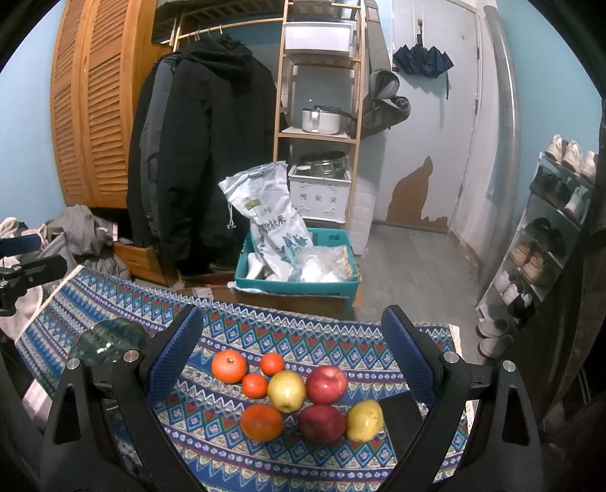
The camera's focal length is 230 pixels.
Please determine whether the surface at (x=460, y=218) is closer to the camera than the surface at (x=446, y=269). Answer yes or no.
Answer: no
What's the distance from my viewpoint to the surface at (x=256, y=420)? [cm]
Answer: 27.5 cm
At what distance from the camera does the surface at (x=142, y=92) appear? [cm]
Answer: 56.6 cm
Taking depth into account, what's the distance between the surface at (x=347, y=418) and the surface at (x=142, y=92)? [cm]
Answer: 106.1 cm
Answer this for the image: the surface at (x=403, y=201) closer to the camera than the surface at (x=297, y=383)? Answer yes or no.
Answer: no
